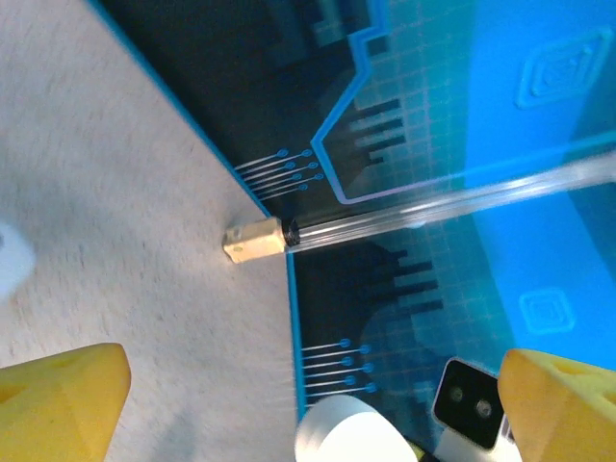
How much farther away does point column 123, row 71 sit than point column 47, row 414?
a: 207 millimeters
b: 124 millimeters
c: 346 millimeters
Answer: c
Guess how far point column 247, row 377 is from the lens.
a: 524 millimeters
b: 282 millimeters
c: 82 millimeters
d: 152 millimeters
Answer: a
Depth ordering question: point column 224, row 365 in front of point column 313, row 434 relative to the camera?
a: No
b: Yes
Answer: a
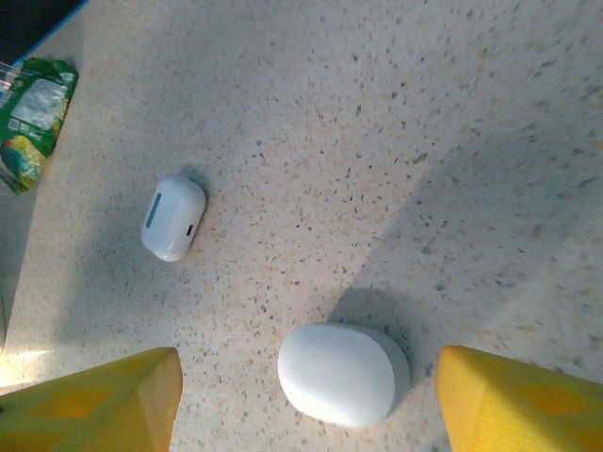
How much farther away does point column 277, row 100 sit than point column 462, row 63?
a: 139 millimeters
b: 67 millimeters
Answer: b
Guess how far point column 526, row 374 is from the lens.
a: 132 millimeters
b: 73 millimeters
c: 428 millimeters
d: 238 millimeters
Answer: b
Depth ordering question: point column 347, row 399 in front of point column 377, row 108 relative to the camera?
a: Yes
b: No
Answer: a
